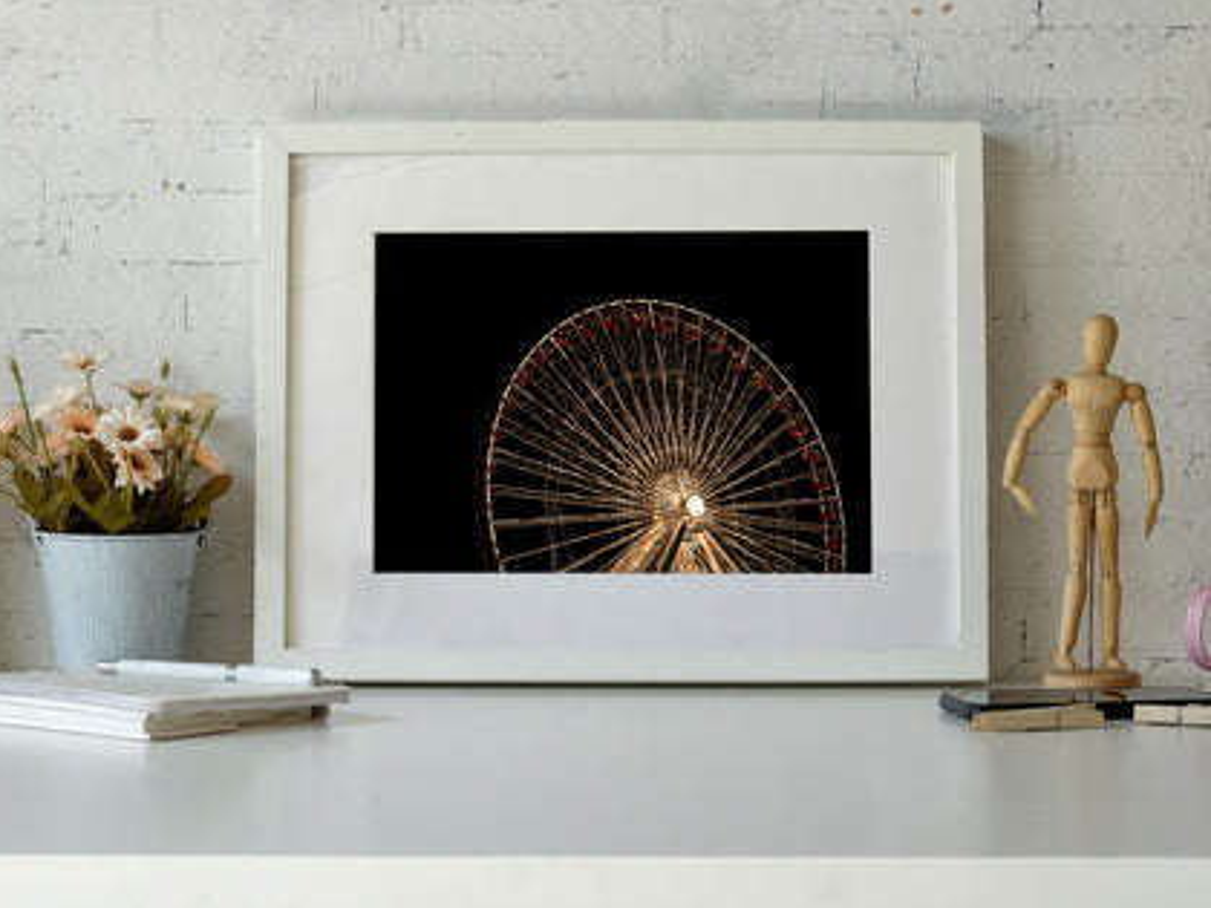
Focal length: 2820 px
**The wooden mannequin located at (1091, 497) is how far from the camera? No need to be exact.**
1.8 m.

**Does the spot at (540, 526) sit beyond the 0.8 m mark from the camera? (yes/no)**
Yes.

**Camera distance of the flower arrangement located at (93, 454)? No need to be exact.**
1.8 m.

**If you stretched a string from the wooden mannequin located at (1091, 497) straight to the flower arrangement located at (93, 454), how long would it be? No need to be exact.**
0.6 m.

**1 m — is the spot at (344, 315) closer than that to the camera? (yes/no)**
No.

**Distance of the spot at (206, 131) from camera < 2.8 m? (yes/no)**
Yes.

